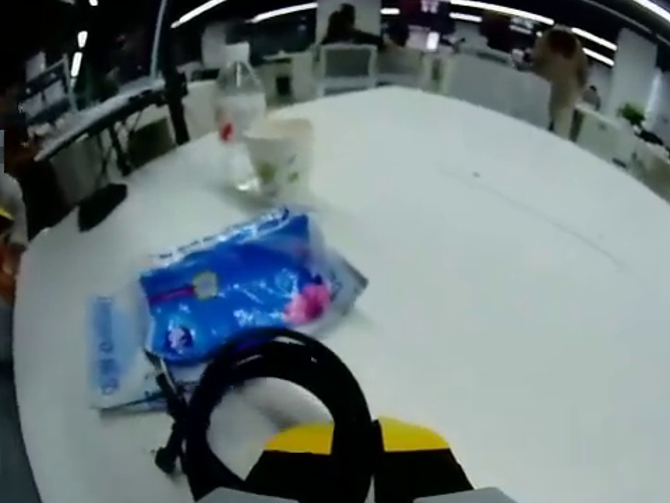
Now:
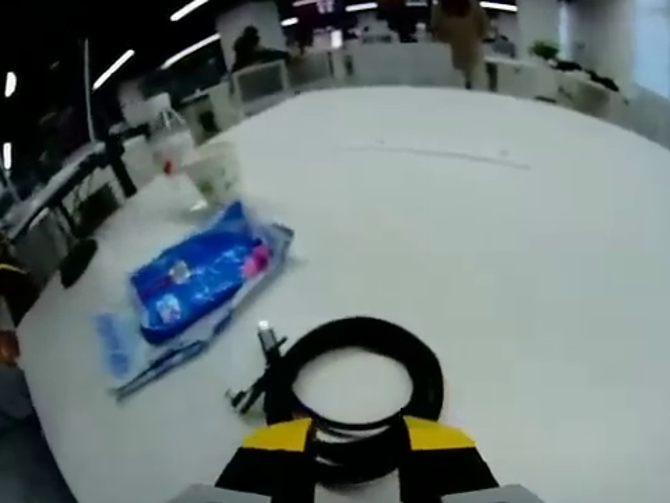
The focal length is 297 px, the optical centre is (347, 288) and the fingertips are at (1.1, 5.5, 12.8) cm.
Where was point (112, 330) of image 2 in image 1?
[109, 327]
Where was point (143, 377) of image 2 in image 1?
[133, 406]
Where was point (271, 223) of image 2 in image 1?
[340, 260]
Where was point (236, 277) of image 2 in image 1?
[279, 317]
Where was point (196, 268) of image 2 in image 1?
[227, 287]
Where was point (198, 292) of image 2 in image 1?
[224, 322]
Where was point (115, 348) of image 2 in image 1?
[108, 351]
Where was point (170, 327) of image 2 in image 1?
[179, 358]
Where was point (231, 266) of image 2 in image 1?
[274, 298]
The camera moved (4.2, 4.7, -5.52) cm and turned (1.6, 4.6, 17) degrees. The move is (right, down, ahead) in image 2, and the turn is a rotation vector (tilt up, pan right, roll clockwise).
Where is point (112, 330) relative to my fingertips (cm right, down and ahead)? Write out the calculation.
Same point in image 1: (109, 327)
Lens distortion: too large to triangulate
Depth by eye ~ 20.9 cm
Right of the camera ~ -21.9 cm
Down from the camera ~ 3.9 cm
From the fingertips = (right, down, depth) - fingertips = (-21.9, 3.9, 20.9) - (1.1, 5.5, 12.8) = (-23.0, -1.6, 8.1) cm
If I closed now, would that point be between the fingertips? no
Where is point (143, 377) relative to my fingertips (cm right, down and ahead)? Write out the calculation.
Same point in image 1: (133, 406)
Lens distortion: too large to triangulate
Depth by eye ~ 18.4 cm
Right of the camera ~ -16.1 cm
Down from the camera ~ 7.0 cm
From the fingertips = (right, down, depth) - fingertips = (-16.1, 7.0, 18.4) - (1.1, 5.5, 12.8) = (-17.2, 1.5, 5.6) cm
If I closed now, would that point be between the fingertips? no
